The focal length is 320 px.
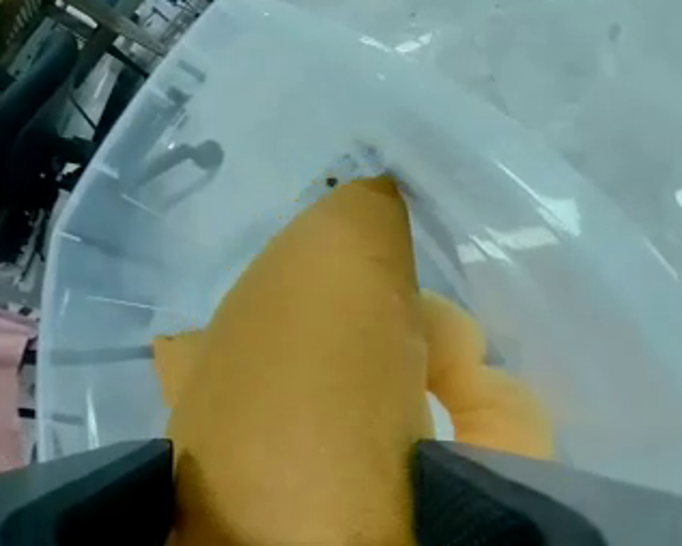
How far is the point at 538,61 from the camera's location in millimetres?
384

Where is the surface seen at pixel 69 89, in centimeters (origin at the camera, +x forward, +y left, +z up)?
(48.1, 54.6, 39.2)

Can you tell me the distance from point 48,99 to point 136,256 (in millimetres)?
327

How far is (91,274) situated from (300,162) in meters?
0.38

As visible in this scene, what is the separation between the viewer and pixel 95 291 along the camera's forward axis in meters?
0.39

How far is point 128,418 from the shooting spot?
0.31m

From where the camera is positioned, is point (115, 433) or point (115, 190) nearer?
point (115, 433)

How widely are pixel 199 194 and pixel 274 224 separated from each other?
13.4 centimetres

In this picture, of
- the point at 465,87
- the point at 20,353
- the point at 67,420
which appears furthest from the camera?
the point at 465,87

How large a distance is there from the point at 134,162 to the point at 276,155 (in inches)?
8.42

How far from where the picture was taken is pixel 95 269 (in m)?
0.41

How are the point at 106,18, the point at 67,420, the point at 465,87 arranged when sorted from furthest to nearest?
the point at 106,18, the point at 465,87, the point at 67,420

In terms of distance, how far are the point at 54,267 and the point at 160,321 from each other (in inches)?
7.15

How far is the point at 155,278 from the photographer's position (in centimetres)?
51.7

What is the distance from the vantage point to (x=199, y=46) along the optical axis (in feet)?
1.01

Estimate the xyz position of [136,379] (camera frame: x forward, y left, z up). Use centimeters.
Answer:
(35.5, 26.0, -13.9)

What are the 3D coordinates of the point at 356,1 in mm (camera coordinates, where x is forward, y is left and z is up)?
(639, -54, 636)

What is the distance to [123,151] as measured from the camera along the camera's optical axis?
0.36m

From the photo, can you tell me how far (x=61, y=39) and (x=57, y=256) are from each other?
53.9cm

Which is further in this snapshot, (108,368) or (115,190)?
(115,190)

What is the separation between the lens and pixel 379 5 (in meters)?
0.59

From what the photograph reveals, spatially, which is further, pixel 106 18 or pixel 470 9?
pixel 106 18

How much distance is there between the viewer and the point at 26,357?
32.4 centimetres
